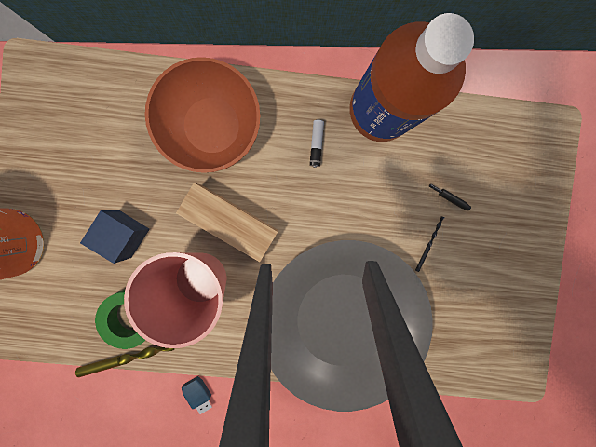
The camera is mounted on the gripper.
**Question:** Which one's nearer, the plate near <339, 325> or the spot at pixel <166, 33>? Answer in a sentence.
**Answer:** Of the plate near <339, 325> and the spot at pixel <166, 33>, nearest the camera position is the plate near <339, 325>.

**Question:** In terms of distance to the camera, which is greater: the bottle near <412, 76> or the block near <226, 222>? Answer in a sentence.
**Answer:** Checking the bottle near <412, 76> against the block near <226, 222>, the farther from the camera turns out to be the block.

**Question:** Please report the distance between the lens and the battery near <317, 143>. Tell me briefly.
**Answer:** The depth of the battery near <317, 143> is 31.9 centimeters.

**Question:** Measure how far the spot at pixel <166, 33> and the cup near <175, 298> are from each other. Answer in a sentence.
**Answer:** The actual distance between the spot at pixel <166, 33> and the cup near <175, 298> is close to 90.4 centimeters.

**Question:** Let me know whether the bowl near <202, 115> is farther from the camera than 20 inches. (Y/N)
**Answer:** N

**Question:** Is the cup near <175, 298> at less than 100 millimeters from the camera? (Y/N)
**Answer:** N

